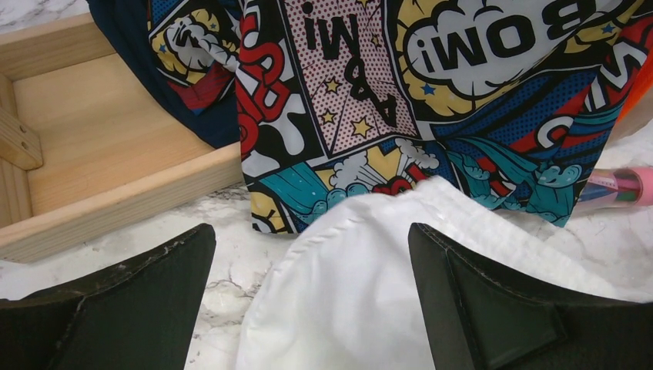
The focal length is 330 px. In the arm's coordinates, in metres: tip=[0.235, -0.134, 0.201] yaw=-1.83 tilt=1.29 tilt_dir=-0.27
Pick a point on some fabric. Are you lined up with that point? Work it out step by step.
Fabric: pixel (397, 92)
Spot straight below the gripper: (311, 283)
Error right in the image ≈ 0.067 m
Error up in the image ≈ 0.136 m
Image right, in the arm's axes = (cos(yaw), sin(yaw)) = (cos(-1.83), sin(-1.83)) = (-0.256, -0.967)
Image up, in the arm's axes = (-sin(yaw), cos(yaw)) = (0.967, -0.256)
Move = error right · image right + error up · image up = 0.067 · (-0.256, -0.967) + 0.136 · (0.967, -0.256) = (0.114, -0.100) m
New position = tip + move = (0.235, -0.134) + (0.114, -0.100) = (0.349, -0.234) m
Length of the move = √(0.114² + (-0.100)²) = 0.152 m
Lined up (within 0.02 m)? 0.152 ≥ 0.02, so no
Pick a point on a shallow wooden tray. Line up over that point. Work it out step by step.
Shallow wooden tray: pixel (121, 165)
Spot straight below the gripper: (311, 283)
Error right in the image ≈ -0.204 m
Error up in the image ≈ 0.124 m
Image right, in the arm's axes = (cos(yaw), sin(yaw)) = (cos(-1.83), sin(-1.83)) = (-0.256, -0.967)
Image up, in the arm's axes = (-sin(yaw), cos(yaw)) = (0.967, -0.256)
Move = error right · image right + error up · image up = -0.204 · (-0.256, -0.967) + 0.124 · (0.967, -0.256) = (0.172, 0.166) m
New position = tip + move = (0.235, -0.134) + (0.172, 0.166) = (0.407, 0.032) m
Length of the move = √(0.172² + 0.166²) = 0.239 m
Lined up before the move (within 0.02 m)? 0.239 ≥ 0.02, so no
